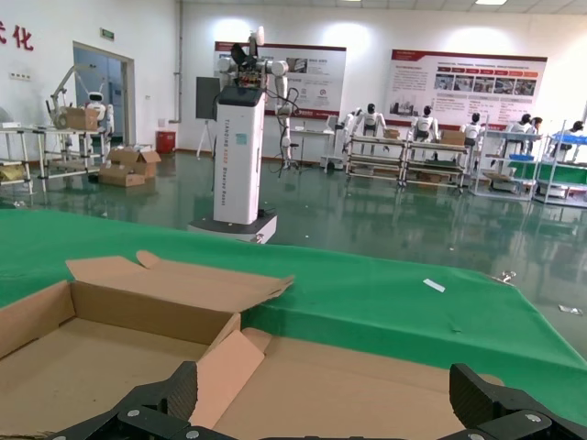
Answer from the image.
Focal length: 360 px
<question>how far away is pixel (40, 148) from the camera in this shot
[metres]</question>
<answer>4.399 metres.</answer>
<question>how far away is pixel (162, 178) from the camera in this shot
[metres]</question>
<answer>5.196 metres.</answer>
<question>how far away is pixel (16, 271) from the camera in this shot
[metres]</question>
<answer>0.600 metres.</answer>
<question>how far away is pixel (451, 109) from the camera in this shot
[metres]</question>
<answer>6.133 metres.</answer>
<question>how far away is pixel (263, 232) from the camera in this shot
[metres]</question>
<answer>2.690 metres.</answer>
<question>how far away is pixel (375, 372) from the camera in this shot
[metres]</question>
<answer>0.430 metres.</answer>
